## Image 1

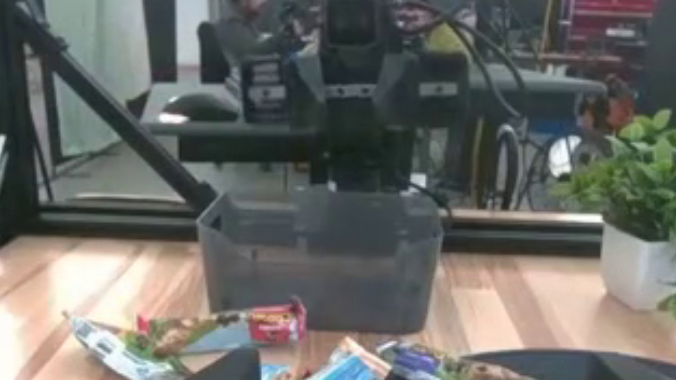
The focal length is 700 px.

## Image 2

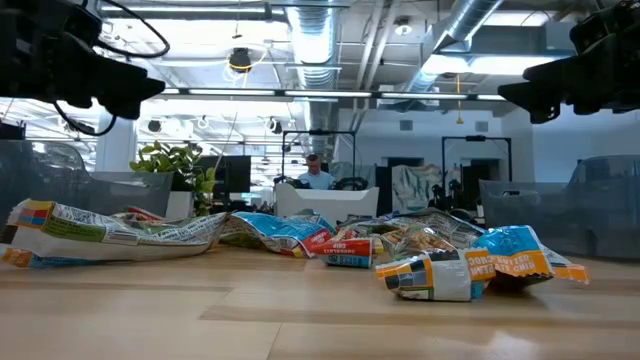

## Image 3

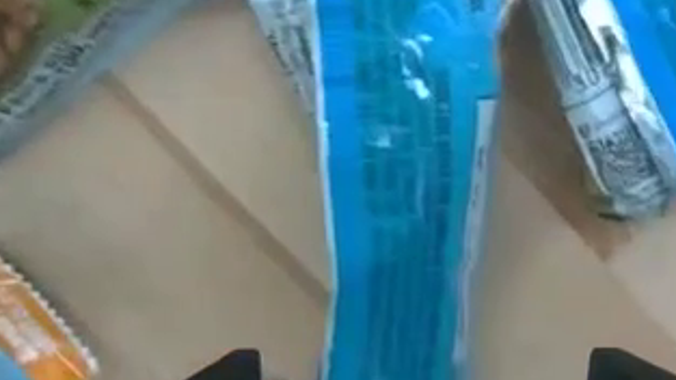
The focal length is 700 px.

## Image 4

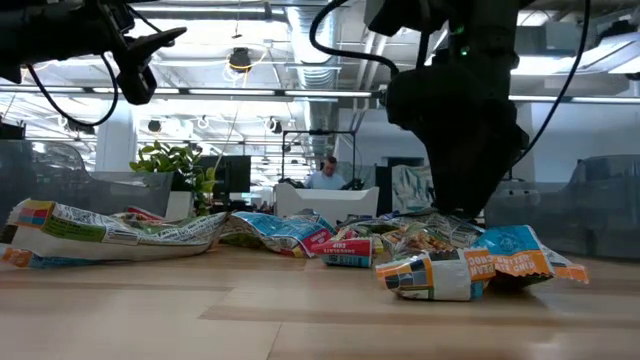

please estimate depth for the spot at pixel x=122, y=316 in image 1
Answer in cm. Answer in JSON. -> {"value_cm": 57.6}
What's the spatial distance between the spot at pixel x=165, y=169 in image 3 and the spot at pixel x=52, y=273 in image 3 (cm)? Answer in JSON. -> {"value_cm": 3.3}
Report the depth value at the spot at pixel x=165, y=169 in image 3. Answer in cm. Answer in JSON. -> {"value_cm": 14.3}
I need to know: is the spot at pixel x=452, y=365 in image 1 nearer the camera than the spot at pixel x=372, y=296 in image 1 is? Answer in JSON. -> {"value": true}
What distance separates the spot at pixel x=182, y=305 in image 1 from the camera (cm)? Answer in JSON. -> {"value_cm": 59.9}
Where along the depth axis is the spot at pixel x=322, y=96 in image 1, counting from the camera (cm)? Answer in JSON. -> {"value_cm": 53.9}
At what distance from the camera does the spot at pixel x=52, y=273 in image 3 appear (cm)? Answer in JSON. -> {"value_cm": 14.7}
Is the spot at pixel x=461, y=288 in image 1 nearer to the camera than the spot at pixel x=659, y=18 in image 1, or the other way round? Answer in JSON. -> {"value": "spot at pixel x=461, y=288 in image 1"}
